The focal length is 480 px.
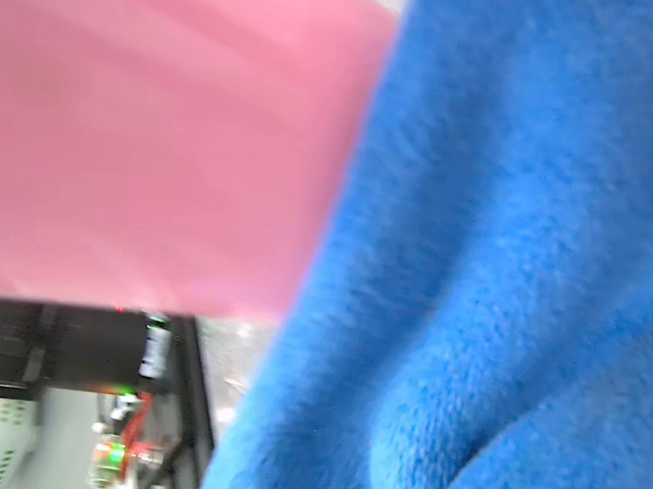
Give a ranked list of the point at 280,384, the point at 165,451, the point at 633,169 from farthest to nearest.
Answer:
1. the point at 165,451
2. the point at 280,384
3. the point at 633,169

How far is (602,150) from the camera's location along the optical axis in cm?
6.4

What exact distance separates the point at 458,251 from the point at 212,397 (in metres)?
0.299

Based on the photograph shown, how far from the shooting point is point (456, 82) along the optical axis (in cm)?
7.2

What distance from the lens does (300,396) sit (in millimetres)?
91

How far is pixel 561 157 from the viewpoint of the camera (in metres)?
0.067

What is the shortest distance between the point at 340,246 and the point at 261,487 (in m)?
0.050

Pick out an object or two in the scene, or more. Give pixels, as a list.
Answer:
- pink thermos (45, 101)

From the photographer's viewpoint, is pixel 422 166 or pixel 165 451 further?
pixel 165 451

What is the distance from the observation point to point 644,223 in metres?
0.064

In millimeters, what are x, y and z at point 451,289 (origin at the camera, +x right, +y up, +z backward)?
(21, -7, -77)

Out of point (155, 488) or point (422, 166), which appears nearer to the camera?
point (422, 166)

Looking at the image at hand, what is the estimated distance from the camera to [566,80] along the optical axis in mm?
66

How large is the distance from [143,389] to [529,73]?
38.6 cm

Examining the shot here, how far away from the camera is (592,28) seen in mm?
65

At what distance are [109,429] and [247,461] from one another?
1.177 ft

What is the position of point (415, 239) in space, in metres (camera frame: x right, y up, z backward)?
(0.015, 0.001, -0.078)

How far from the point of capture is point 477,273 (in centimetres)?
7.4
